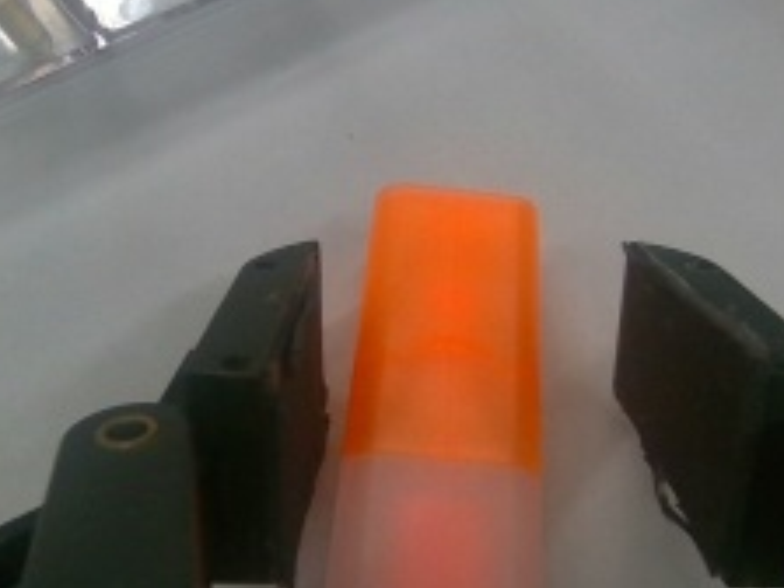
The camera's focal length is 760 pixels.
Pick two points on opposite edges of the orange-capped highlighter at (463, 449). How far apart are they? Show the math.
Physical span ≈ 2.3 cm
Edges: (344, 449), (540, 449)
Span in pixels = 540 - 344 = 196 px
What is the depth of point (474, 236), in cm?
10.2
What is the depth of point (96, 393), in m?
0.10
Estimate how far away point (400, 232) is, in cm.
10.2
